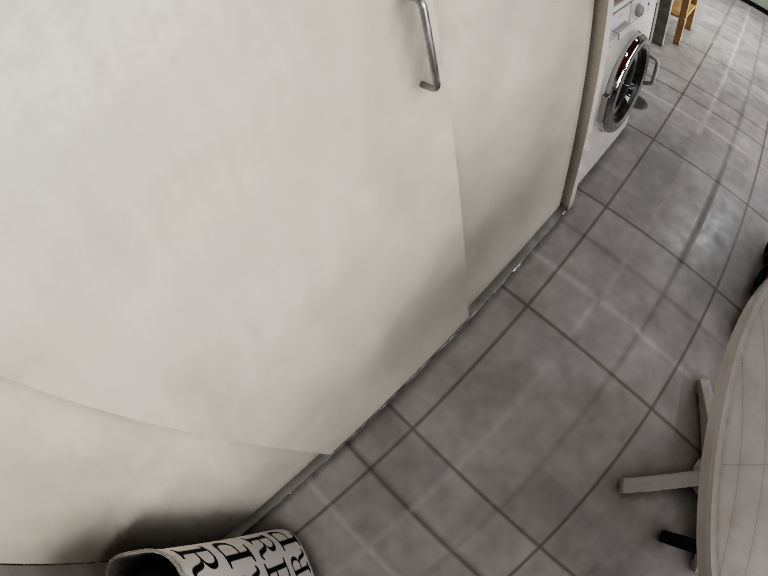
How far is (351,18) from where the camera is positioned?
34.6 centimetres

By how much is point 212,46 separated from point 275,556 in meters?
1.225

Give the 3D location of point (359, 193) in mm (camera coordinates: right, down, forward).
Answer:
(-35, -137, 546)

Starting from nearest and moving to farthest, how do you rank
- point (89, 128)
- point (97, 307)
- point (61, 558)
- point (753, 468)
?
point (89, 128), point (97, 307), point (753, 468), point (61, 558)

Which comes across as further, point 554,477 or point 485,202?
point 554,477

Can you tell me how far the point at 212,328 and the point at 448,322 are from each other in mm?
847

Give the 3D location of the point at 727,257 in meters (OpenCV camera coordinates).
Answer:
(1.481, -0.132, 1.194)

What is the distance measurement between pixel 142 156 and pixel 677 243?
1.760 meters

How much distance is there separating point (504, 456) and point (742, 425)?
81.7 cm

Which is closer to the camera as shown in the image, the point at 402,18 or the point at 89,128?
the point at 89,128

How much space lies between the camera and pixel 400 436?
4.067 ft

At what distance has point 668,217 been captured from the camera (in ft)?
4.402

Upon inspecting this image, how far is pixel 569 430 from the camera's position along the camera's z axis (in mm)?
1115

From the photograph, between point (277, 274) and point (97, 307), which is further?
point (277, 274)

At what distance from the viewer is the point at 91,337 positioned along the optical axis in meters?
0.353

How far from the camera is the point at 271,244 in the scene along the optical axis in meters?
0.486

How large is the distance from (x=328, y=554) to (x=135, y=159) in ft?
4.308

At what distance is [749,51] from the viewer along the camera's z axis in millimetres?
1706

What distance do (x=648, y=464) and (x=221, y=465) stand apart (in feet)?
4.281

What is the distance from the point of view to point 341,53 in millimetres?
371

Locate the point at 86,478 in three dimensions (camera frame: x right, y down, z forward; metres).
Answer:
(-0.540, 0.346, 0.492)

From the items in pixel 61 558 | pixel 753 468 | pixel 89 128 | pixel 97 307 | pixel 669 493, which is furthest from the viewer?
pixel 669 493

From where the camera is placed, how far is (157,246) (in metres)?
0.362
